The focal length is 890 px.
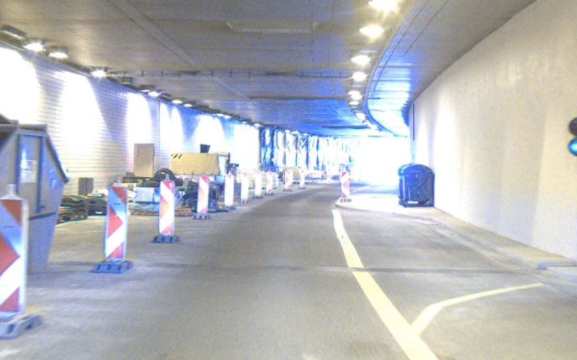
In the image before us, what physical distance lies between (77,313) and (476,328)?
4.03 meters

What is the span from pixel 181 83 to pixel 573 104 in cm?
2181

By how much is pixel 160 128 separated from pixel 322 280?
29.7 metres

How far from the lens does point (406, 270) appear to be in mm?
13659

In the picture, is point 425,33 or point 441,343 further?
point 425,33

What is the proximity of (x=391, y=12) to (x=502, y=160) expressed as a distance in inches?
167

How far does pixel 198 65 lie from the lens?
27.7m

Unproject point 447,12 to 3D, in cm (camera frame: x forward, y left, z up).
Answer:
(1752, -311, 314)

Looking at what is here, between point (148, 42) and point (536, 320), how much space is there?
15424 millimetres

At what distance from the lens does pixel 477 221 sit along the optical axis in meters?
22.6

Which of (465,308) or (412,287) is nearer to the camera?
(465,308)

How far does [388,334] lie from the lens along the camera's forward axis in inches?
328

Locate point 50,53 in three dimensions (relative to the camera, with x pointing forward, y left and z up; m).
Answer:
(24.06, 6.45, 3.29)

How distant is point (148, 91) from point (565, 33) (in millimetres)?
23743

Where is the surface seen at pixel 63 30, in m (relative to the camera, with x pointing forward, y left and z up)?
(20.62, 5.22, 3.33)

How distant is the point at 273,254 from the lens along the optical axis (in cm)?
1558

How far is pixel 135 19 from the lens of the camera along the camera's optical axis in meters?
19.0

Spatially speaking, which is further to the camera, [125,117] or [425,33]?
[125,117]

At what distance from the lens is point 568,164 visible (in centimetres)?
1456

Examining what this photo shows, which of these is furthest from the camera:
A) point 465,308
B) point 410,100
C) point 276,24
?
point 410,100

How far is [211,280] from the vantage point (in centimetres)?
1190

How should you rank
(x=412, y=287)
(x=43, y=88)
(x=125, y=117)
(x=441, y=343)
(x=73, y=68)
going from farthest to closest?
(x=125, y=117) > (x=73, y=68) > (x=43, y=88) > (x=412, y=287) > (x=441, y=343)

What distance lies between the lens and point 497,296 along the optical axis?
10963 mm
